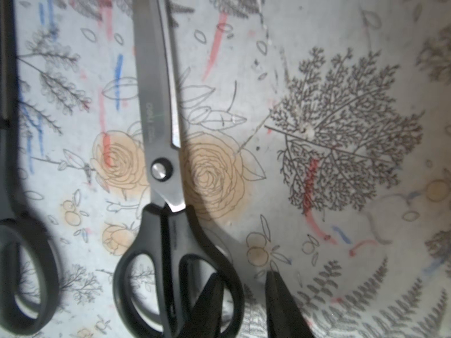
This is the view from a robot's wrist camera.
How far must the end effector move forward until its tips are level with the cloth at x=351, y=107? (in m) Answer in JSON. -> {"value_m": 0.016}
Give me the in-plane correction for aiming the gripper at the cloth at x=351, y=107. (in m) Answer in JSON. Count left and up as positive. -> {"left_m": -0.041, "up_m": 0.075}
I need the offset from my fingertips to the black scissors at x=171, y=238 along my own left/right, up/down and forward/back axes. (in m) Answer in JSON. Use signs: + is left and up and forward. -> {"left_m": 0.034, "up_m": 0.023, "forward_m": 0.004}
